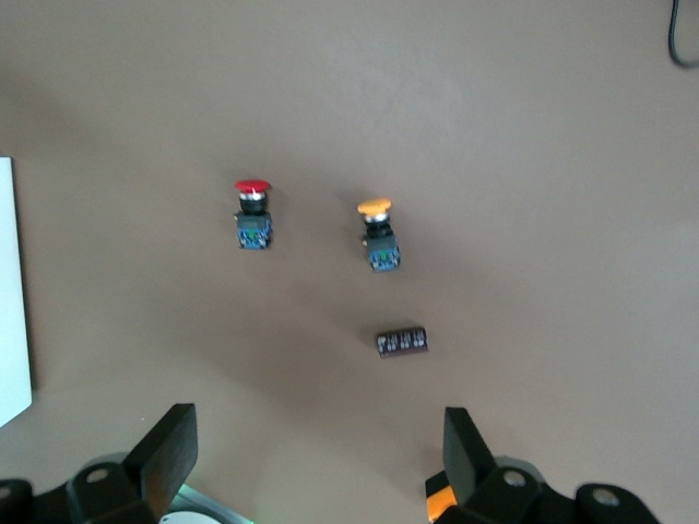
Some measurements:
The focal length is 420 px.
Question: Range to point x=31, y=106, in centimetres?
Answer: 49.7

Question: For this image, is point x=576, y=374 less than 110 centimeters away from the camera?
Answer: Yes.

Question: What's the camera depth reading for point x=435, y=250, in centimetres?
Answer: 50.8

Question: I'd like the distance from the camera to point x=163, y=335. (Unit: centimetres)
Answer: 56.8

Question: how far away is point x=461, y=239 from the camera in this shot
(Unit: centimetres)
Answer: 50.2

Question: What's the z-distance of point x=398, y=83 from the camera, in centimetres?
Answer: 46.0

